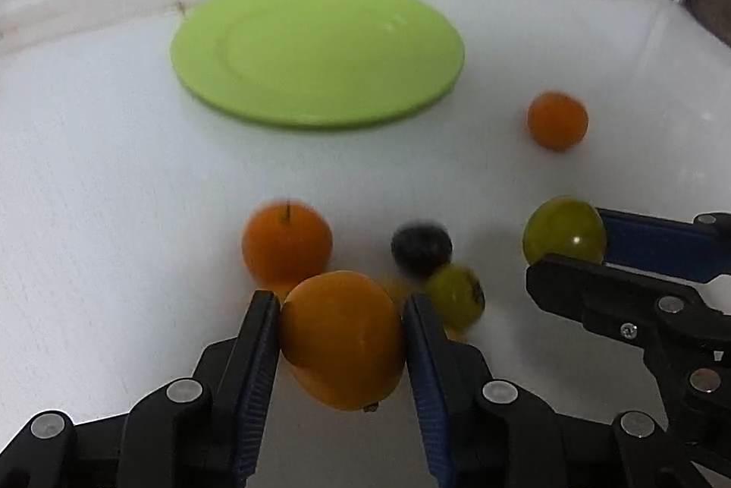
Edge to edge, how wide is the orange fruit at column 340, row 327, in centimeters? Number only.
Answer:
3.0
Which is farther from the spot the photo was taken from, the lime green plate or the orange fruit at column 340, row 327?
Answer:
lime green plate
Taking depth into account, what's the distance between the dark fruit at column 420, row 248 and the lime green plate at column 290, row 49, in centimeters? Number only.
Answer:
20.5
